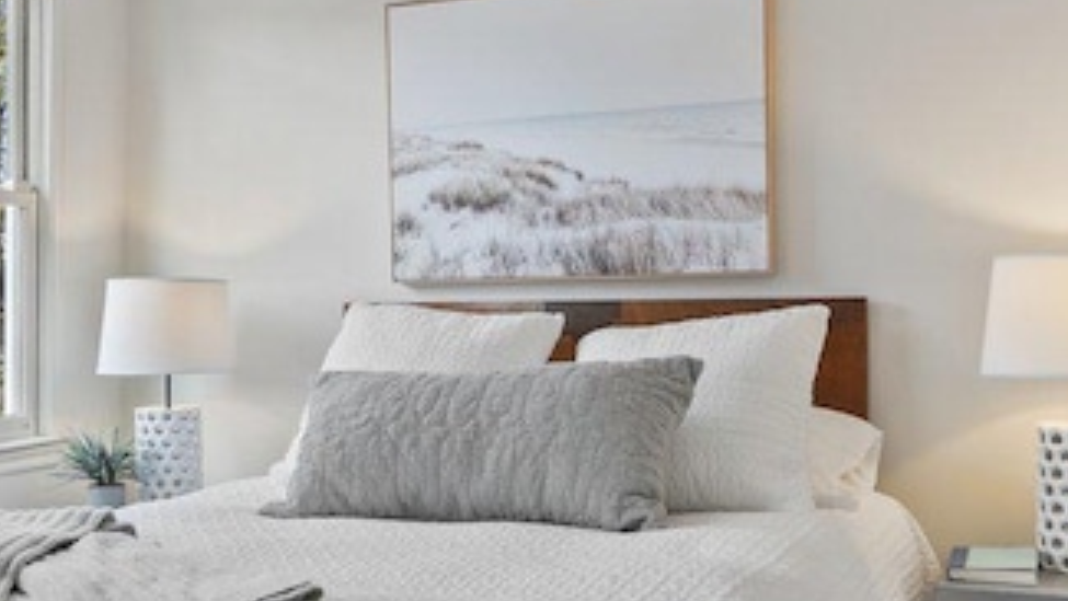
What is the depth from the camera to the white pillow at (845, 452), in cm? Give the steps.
Edges: (846, 413), (846, 510)
Physical size across the view ~ 21.2 cm
Apparent size = 510 - 413 = 97 px
Focal length ~ 1590 px
Distance from the camera = focal length * physical size / apparent size = 1590 * 21.2 / 97 = 347.5 cm
